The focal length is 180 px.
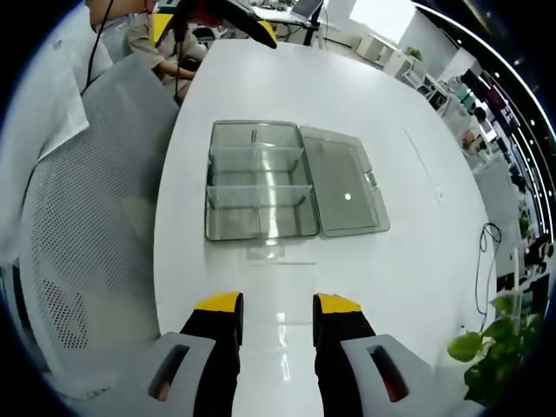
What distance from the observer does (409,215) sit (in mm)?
283

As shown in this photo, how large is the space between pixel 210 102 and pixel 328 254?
1.096 feet

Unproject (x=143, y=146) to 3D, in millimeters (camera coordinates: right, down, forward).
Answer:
(-204, -100, 210)

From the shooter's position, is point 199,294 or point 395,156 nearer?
point 199,294

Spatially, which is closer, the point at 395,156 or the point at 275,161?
the point at 275,161

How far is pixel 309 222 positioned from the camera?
0.663 ft

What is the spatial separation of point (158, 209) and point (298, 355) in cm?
25.4

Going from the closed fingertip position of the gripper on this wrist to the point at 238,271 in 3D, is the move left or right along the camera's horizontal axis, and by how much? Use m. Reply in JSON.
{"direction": "left", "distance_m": 0.050}

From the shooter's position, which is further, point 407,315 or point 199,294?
point 407,315

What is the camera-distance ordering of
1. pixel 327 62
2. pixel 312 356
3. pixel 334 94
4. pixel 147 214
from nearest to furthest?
1. pixel 312 356
2. pixel 147 214
3. pixel 334 94
4. pixel 327 62

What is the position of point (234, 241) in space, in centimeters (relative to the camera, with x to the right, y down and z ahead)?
(-4.0, 2.7, 16.5)

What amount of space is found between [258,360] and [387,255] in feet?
0.767

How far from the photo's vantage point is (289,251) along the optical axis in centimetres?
22.0

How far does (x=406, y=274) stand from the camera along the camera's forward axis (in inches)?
9.38

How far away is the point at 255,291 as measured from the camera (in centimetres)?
19.5

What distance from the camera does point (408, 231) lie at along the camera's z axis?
0.270m

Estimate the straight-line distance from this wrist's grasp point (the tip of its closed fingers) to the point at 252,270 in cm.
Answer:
8.5

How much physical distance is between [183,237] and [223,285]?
0.074 m

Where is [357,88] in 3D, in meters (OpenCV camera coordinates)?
(0.243, -0.383, 0.434)

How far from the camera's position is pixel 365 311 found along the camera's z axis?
0.676 feet

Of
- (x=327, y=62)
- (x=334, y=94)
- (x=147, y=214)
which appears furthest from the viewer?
(x=327, y=62)

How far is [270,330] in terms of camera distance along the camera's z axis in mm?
180

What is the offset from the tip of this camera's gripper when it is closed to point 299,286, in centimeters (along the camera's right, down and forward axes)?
(2.0, 2.6, 8.0)

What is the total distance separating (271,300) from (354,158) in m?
0.238

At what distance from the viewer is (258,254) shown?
170 mm

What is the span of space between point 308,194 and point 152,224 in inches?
8.37

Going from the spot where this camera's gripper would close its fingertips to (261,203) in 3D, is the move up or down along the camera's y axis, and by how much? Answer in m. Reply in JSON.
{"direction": "up", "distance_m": 0.072}
